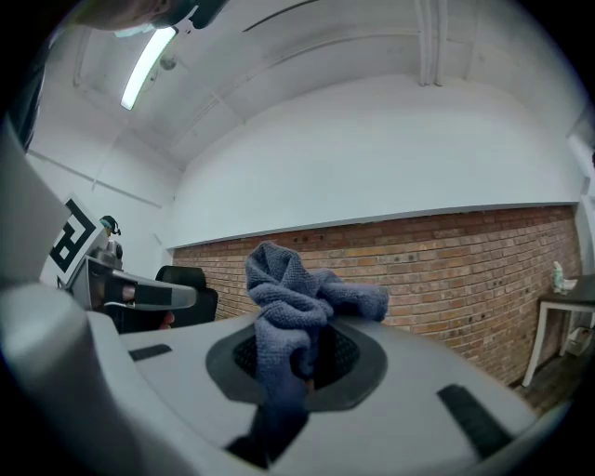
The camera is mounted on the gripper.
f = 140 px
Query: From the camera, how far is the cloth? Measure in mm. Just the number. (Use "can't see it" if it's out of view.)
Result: 81
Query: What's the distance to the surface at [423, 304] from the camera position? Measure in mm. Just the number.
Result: 587
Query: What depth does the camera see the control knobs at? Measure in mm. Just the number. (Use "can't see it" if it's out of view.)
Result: can't see it
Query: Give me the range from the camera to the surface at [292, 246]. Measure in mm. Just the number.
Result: 1011
